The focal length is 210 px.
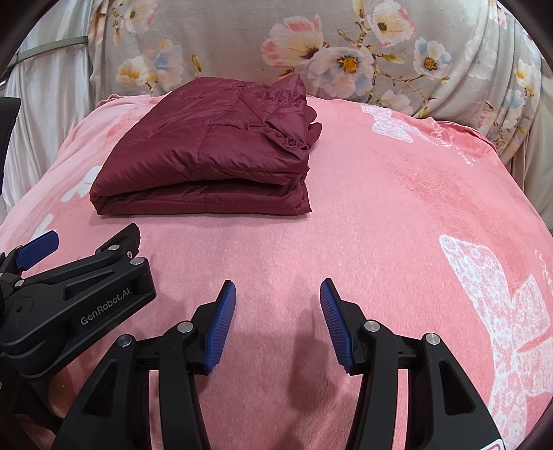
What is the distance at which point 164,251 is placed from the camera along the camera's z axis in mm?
163

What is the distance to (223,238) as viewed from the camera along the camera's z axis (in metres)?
0.175

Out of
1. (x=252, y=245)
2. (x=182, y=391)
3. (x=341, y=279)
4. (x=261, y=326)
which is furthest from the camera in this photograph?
(x=252, y=245)

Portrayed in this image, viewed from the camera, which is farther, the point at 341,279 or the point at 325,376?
the point at 341,279

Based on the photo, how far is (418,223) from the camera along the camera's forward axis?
0.192m

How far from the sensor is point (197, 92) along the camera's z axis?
247 millimetres

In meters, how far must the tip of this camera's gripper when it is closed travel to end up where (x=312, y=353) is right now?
0.044

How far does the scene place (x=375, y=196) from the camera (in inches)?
8.84

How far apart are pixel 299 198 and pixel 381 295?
0.104 meters

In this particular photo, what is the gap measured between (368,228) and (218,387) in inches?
6.85

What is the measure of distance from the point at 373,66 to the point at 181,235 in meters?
0.708

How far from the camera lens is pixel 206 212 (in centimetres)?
19.2

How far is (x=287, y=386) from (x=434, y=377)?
0.079m

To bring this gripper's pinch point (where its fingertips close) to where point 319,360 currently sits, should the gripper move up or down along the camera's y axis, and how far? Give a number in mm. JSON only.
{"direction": "down", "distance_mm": 38}

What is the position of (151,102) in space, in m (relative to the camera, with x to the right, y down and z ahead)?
(-0.424, -0.432, 0.528)

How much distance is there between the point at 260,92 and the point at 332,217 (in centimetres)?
19.0

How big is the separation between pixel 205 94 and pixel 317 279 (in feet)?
0.904

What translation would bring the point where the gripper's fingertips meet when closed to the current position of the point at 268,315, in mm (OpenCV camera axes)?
(-7, 16, -1)

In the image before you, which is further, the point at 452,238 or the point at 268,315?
the point at 452,238

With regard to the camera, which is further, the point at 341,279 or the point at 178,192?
the point at 178,192

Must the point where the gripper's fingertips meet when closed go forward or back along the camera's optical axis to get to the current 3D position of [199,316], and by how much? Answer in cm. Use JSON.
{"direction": "back", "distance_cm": 4.5}

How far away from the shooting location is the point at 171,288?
0.454 ft

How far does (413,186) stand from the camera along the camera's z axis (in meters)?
0.249

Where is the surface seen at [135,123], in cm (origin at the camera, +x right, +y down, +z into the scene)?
(-39.7, -30.0, 43.9)

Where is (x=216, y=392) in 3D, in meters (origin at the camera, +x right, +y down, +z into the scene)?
(-0.034, 0.089, 0.090)

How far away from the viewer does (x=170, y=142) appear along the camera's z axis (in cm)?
16.7

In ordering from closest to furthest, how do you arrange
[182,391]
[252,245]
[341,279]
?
[182,391]
[341,279]
[252,245]
